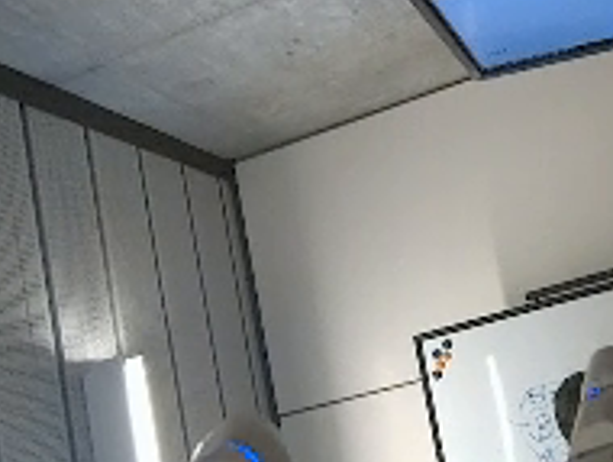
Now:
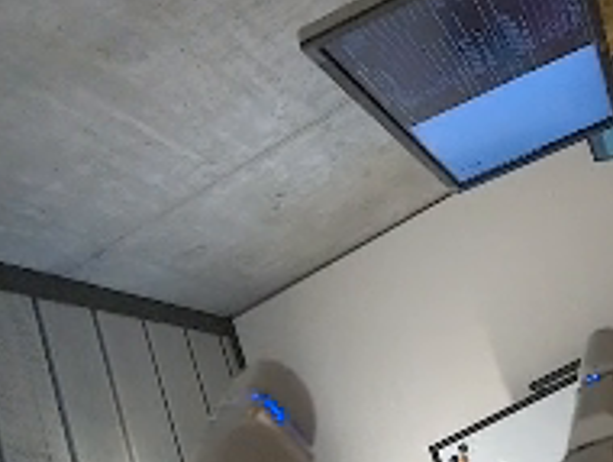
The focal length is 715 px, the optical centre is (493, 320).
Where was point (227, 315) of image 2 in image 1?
[229, 158]
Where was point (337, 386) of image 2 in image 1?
[327, 258]
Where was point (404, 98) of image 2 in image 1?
out of view
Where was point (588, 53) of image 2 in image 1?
out of view
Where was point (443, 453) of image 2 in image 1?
[427, 345]
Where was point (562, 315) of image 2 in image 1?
[572, 231]
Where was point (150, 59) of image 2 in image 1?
out of view
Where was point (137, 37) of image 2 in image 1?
out of view
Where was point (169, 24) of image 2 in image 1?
out of view
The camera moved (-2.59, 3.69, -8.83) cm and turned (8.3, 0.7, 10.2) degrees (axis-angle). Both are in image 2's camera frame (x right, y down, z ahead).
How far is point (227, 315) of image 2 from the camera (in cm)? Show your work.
In image 1: (229, 158)
Lens distortion: small, but non-square pixels can throw off triangulation
Depth ≈ 268.7 cm
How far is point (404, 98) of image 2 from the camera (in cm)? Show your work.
In image 1: out of view, so can't triangulate
Depth ≈ 109.8 cm
